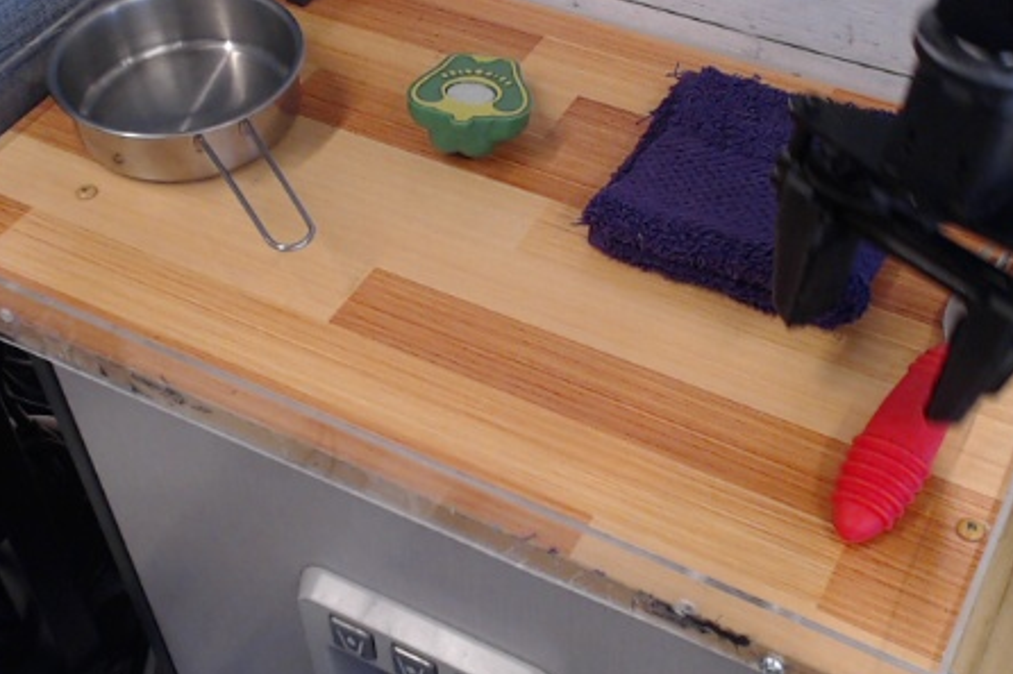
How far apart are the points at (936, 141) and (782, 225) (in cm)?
6.2
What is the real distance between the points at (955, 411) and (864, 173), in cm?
7.5
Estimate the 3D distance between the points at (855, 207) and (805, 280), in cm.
3.0
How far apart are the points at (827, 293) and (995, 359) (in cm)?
7.4
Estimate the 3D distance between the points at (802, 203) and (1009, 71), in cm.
8.0
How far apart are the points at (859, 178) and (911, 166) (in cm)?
3.7
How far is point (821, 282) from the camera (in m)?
0.429
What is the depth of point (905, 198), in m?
0.376
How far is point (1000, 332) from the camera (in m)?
0.368
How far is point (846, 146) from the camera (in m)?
0.391
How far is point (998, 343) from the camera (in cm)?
37.0
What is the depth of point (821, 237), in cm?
41.1
